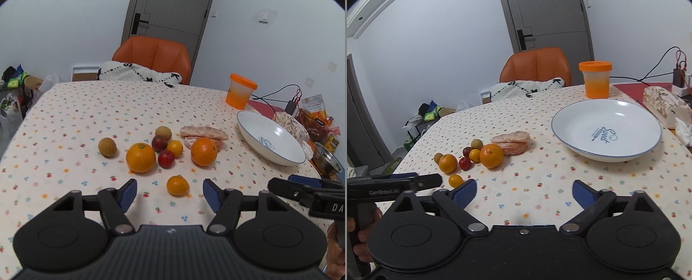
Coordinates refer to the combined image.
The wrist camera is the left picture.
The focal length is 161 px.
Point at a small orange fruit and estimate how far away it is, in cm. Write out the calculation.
Pixel: (178, 185)
Edges: (174, 175), (181, 195)
Size in pixels = √((181 − 174)² + (195 − 175)²) = 21 px
Physical size ≈ 2.5 cm
Depth = focal length × physical size / size in pixels = 161 × 2.5 / 21 = 19.2 cm
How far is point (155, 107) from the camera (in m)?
0.36
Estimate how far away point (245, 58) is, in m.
1.06
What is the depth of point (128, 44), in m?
0.80
